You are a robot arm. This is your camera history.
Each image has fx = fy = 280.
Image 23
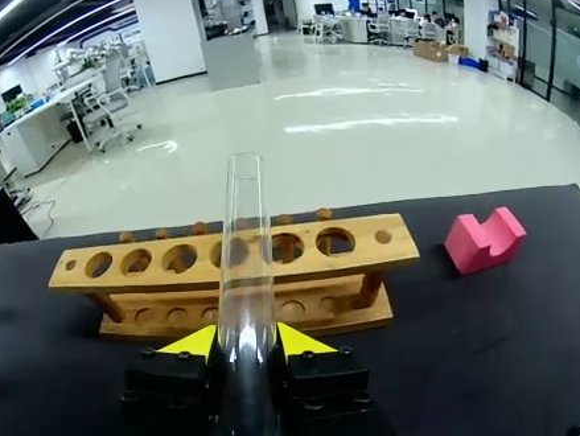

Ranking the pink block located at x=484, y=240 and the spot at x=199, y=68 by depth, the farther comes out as the spot at x=199, y=68.
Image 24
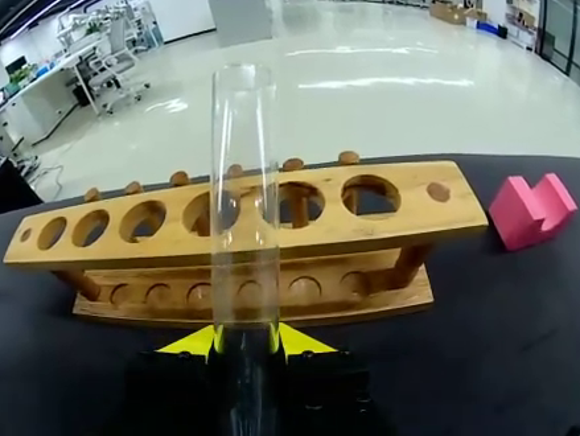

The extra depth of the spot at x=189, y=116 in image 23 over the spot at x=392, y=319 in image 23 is 8.3 feet.
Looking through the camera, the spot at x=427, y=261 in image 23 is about 0.8 feet away.
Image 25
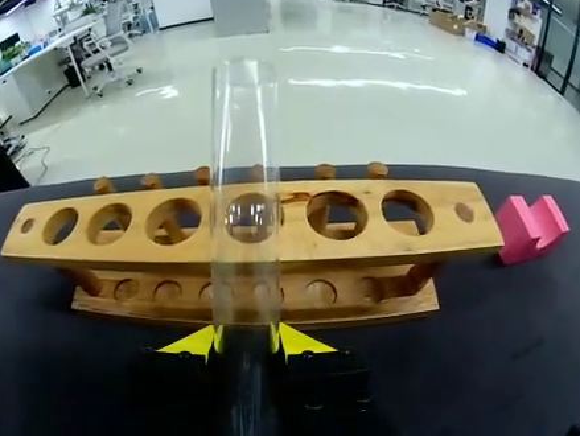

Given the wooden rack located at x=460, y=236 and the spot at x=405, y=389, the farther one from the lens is the spot at x=405, y=389.
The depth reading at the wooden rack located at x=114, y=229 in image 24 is 0.3 feet.
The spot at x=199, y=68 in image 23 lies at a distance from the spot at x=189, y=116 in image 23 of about 6.6 feet.
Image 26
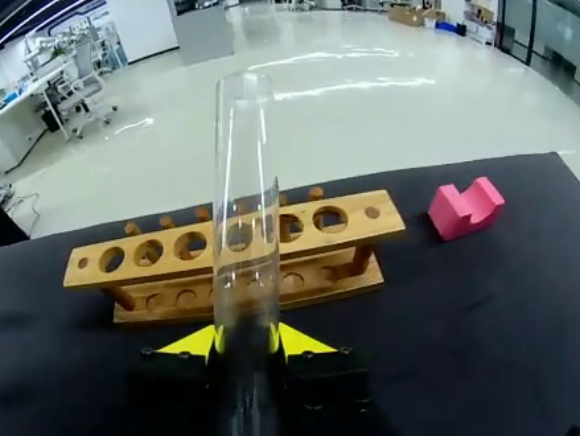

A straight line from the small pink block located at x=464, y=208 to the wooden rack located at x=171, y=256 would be 0.8 feet long.
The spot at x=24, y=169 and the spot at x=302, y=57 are 11.2 feet apart.
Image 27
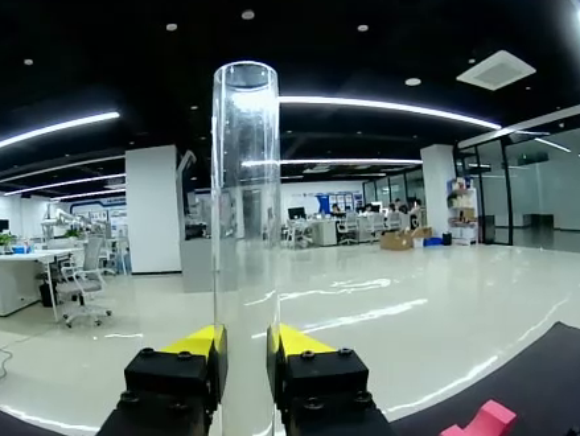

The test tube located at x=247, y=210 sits 0.3 feet from the camera.
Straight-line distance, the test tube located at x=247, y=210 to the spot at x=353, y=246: 19.5 feet.
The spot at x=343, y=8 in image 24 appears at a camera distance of 13.2 feet.
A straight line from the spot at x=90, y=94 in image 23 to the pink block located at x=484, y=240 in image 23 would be 11.9 feet long.
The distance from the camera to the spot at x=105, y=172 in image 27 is 15.6 feet.
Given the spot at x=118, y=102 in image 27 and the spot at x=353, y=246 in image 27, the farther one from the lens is the spot at x=353, y=246 in image 27.
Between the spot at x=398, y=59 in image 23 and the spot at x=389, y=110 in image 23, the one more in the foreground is the spot at x=389, y=110 in image 23.
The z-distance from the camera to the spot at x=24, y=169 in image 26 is 6.5 feet.
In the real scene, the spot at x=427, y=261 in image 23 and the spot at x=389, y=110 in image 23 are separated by 8.8 feet, point to point.
